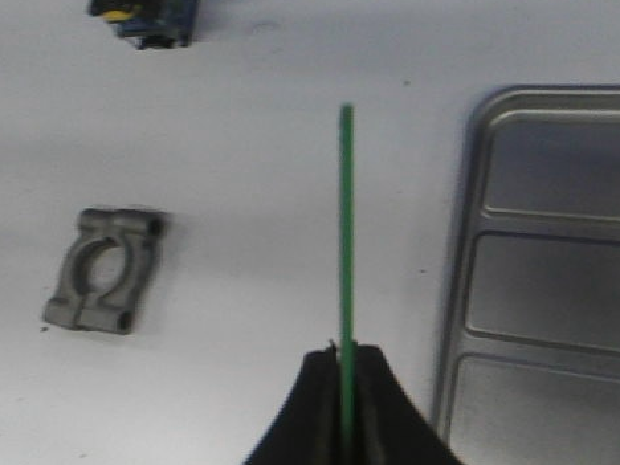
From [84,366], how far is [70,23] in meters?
0.184

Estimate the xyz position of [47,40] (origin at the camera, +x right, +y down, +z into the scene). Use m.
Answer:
(-0.141, -0.103, 0.357)

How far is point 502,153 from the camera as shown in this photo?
0.809ft

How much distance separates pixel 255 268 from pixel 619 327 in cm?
14.0

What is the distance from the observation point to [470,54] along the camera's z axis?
10.41 inches

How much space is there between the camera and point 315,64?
29.0 centimetres

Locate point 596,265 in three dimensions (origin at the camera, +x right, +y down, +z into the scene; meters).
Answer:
(0.100, 0.011, 0.224)

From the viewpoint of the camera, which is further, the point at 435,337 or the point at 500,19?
the point at 500,19

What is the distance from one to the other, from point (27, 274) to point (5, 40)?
0.141 meters

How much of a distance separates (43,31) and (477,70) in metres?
0.238

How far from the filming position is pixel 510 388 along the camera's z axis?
0.733ft

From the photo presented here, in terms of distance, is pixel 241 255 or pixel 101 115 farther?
pixel 101 115

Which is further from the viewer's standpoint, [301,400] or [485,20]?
[485,20]

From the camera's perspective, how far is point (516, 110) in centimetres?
24.8

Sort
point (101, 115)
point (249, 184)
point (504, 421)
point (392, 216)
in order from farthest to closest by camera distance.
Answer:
point (101, 115) → point (249, 184) → point (392, 216) → point (504, 421)

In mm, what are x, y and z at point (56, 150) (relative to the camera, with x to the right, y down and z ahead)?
(-126, -41, 331)

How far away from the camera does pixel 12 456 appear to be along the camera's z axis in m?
0.290

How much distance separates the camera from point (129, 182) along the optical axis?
0.309 m

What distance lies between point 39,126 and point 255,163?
0.419 ft

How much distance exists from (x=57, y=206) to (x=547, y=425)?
0.783 feet

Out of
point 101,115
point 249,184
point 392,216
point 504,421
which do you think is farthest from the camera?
point 101,115

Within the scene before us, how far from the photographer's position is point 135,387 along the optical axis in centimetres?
27.8

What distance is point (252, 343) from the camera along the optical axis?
0.868 ft
